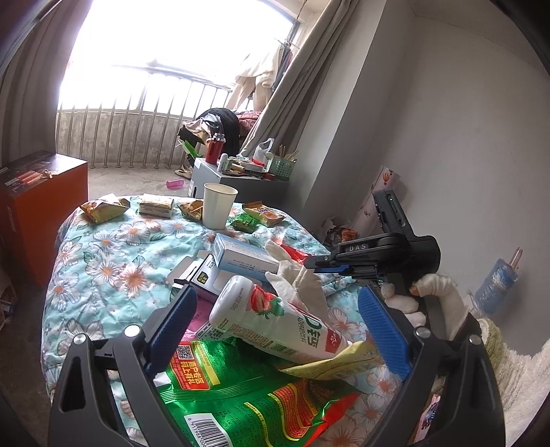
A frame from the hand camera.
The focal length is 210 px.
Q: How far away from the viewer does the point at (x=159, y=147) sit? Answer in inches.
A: 73.6in.
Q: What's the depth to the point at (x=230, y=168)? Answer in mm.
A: 1203mm.
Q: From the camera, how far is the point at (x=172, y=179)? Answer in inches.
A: 71.9in.
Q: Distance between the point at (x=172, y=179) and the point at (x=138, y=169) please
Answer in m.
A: 0.422m.
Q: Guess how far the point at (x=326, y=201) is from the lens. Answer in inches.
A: 65.8in.
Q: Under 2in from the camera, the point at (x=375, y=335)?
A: No.
